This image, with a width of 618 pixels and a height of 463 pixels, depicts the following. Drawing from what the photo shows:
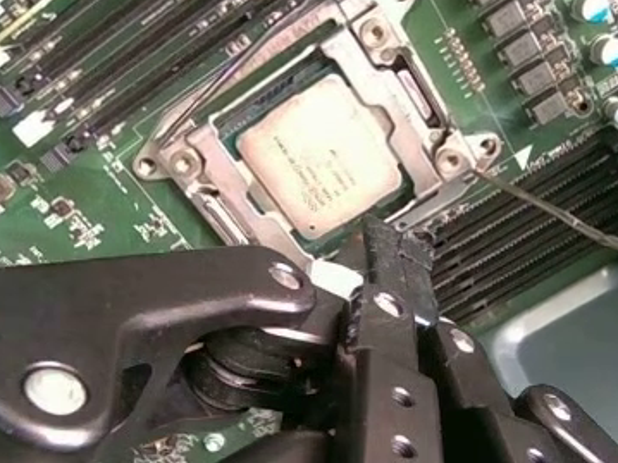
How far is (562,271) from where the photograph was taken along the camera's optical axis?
241mm

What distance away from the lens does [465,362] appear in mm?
120

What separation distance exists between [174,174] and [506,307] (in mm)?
126

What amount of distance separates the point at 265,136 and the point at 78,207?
0.223 feet

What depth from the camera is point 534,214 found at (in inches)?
9.04

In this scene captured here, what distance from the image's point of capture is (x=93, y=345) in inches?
3.16

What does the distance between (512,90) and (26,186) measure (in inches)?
6.21

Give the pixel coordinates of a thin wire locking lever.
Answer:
[560, 214]

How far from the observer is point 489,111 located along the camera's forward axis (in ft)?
0.715

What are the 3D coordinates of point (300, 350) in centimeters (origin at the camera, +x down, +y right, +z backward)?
(2.0, -0.1, -11.3)

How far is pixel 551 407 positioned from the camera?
113 mm

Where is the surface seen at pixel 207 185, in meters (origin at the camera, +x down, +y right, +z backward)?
(-0.015, -0.032, -0.222)

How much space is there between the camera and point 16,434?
0.065 meters

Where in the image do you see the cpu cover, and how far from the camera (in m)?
[393, 47], 0.206 m

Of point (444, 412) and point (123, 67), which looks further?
point (123, 67)

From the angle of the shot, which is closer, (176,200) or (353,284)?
(353,284)

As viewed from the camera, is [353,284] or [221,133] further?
[221,133]

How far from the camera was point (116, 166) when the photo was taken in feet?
0.729

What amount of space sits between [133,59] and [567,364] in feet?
0.550
